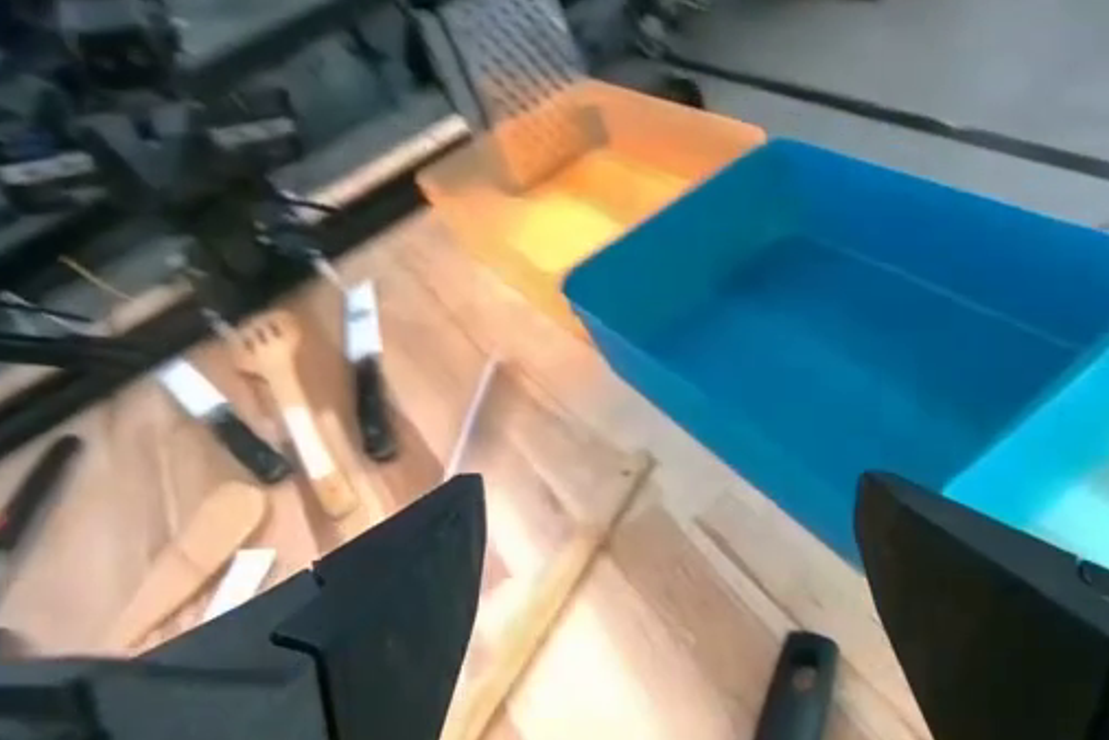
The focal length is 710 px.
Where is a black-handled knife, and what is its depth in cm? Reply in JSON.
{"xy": [788, 736], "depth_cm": 25.7}
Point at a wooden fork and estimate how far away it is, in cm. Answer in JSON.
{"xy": [267, 340], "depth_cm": 61.4}
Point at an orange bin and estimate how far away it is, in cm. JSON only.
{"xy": [545, 189], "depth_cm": 67.1}
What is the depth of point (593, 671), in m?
0.320
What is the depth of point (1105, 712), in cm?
6.1
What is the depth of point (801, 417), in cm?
38.7
